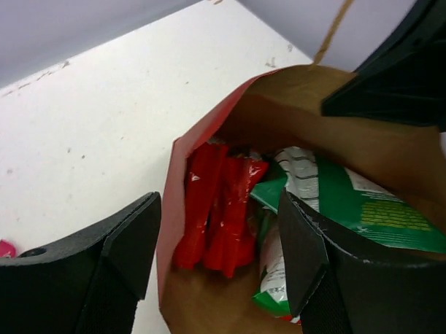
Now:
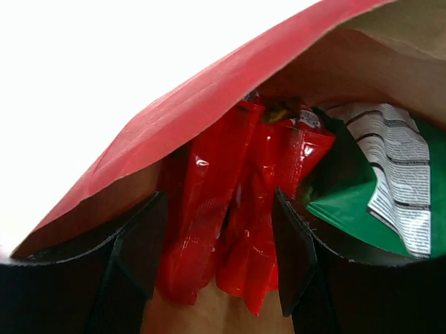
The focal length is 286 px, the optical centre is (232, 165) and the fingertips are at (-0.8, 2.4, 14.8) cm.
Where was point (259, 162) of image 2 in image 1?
[227, 180]
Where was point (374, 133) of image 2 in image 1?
[285, 159]
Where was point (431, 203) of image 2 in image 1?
[319, 195]
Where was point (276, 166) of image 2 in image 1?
[236, 181]
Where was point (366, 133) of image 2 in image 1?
[281, 160]
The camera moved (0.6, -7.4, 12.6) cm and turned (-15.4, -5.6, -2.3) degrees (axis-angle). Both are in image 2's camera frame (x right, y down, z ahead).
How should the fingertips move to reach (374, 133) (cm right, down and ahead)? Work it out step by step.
Same point in image 1: (285, 159)
Lens distortion: small
With the camera's turn undone = (285, 159) rotated by (15.4, 5.6, 2.3) degrees = (319, 81)
Parallax in x = 319 - 374 = -55 px
Pixels from centre = 319 - 232 = 87 px
Depth = (focal length × move right - pixels from centre × move ahead) / parallax = (286 × 0.6 - 87 × 12.6) / (-55) = (171.6 - 1096.2) / (-55) = -924.6 / (-55) = 16.8 cm
Right of the camera = (x - centre x) × depth / focal length = (374 - 232) × 16.8 / 286 = 8.3 cm
Down from the camera = (y - centre y) × depth / focal length = (133 - 165) × 16.8 / 286 = -1.9 cm
From the fingertips = (right, down, depth) - fingertips = (8.3, -1.9, 16.8) - (-0.8, 2.4, 14.8) = (9.1, -4.3, 2.0) cm
Is that point where the fingertips would close? no
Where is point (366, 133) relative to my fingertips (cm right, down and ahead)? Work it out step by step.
Same point in image 1: (281, 160)
Lens distortion: small
With the camera's turn undone = (281, 160) rotated by (15.4, 5.6, 2.3) degrees = (315, 82)
Parallax in x = 315 - 366 = -51 px
Pixels from centre = 315 - 232 = 83 px
Depth = (focal length × move right - pixels from centre × move ahead) / parallax = (286 × 0.6 - 83 × 12.6) / (-51) = (171.6 - 1045.8) / (-51) = -874.2 / (-51) = 17.1 cm
Right of the camera = (x - centre x) × depth / focal length = (366 - 232) × 17.1 / 286 = 8.0 cm
Down from the camera = (y - centre y) × depth / focal length = (133 - 165) × 17.1 / 286 = -1.9 cm
From the fingertips = (right, down, depth) - fingertips = (8.0, -1.9, 17.1) - (-0.8, 2.4, 14.8) = (8.8, -4.3, 2.3) cm
Is that point where the fingertips would close? no
